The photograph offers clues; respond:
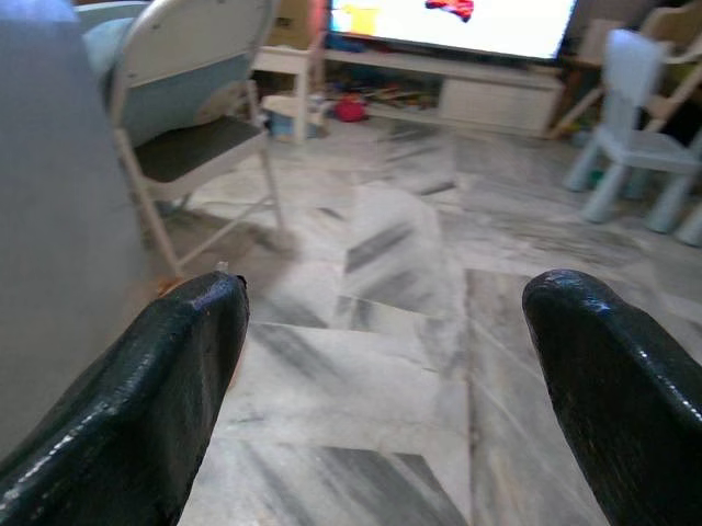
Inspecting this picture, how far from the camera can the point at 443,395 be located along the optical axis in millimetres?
1024

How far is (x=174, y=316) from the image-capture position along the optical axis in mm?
71

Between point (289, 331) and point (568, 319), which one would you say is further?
point (289, 331)

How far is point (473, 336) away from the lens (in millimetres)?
1176

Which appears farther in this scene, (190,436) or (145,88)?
(145,88)

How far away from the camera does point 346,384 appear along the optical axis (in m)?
1.022

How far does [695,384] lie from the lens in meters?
0.060

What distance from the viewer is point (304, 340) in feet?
3.650

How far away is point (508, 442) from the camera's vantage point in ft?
3.107

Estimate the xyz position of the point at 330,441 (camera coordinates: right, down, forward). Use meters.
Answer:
(-0.038, 0.378, 0.913)

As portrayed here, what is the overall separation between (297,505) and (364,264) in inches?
28.38

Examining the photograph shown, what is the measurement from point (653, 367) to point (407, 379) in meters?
1.024

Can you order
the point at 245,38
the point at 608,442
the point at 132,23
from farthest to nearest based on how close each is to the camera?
the point at 245,38 → the point at 132,23 → the point at 608,442

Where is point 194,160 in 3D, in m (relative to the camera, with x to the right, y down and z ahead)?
(-0.340, -0.214, 0.977)

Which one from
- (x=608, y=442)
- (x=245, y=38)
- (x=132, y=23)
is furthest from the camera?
(x=245, y=38)

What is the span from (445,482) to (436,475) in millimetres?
23

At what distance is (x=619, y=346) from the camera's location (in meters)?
0.069

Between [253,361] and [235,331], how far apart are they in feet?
3.281

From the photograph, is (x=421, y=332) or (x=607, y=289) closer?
(x=607, y=289)

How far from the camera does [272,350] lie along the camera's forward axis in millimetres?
1078

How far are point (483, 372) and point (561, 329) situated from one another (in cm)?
107.5

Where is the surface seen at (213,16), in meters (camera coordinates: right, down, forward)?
(-0.255, -0.453, 0.833)

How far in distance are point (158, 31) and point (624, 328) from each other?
86.0 cm
